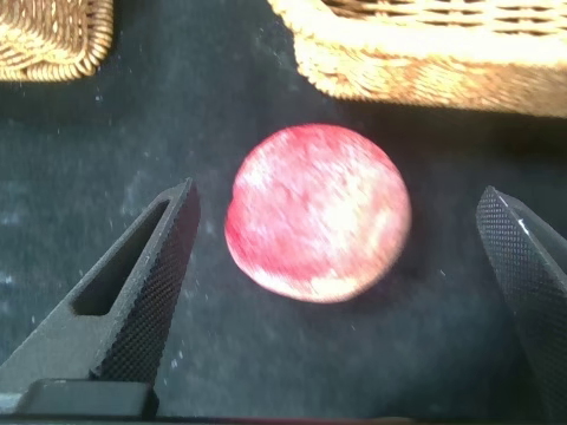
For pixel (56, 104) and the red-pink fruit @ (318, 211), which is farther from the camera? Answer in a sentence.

Out of pixel (56, 104) and the red-pink fruit @ (318, 211), the one further from the camera is pixel (56, 104).

